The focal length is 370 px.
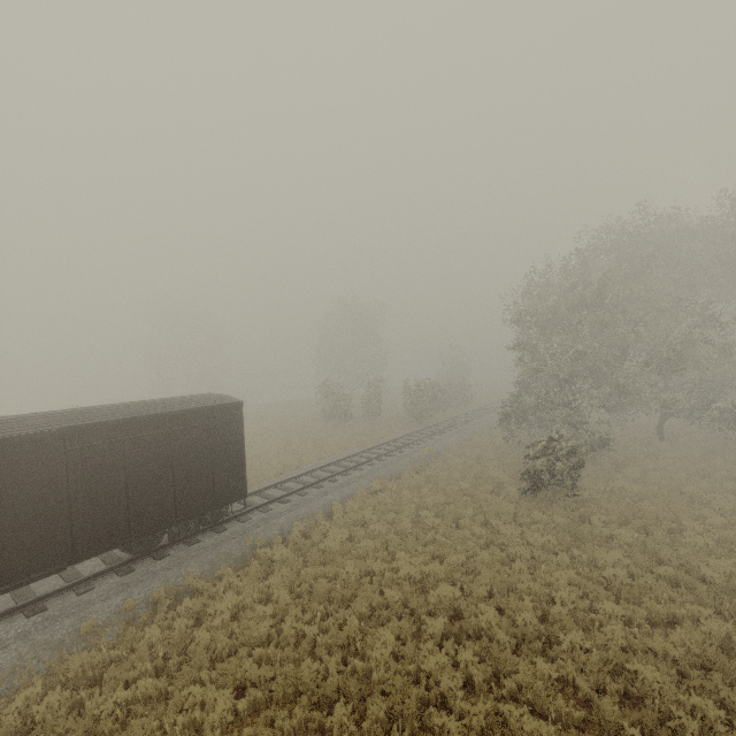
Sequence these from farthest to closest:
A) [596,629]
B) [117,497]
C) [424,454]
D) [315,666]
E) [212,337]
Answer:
1. [212,337]
2. [424,454]
3. [117,497]
4. [596,629]
5. [315,666]

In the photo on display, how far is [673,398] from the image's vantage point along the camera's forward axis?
20062 mm

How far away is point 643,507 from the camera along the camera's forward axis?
1520 cm

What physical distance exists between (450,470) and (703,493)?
1068 centimetres

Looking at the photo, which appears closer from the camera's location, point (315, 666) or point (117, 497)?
point (315, 666)

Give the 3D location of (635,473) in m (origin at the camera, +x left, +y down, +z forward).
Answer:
(-13.32, 5.24, 18.33)

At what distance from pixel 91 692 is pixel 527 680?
9.02 metres

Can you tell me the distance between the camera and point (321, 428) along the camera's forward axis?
33312 millimetres

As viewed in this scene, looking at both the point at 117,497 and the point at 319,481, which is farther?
the point at 319,481

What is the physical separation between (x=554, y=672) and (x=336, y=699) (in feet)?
15.3

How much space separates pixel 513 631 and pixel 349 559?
5.59 meters

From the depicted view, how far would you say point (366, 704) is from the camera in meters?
7.43

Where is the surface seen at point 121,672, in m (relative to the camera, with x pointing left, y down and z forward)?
(5.48, 6.75, 8.17)

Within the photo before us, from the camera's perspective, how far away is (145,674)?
8188 mm

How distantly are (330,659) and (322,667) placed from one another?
0.75 feet

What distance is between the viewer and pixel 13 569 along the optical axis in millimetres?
8789

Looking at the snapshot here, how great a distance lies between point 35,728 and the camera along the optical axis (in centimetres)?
722

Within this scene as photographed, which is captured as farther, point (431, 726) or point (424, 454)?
point (424, 454)

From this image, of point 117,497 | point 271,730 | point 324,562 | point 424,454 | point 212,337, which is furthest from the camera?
point 212,337
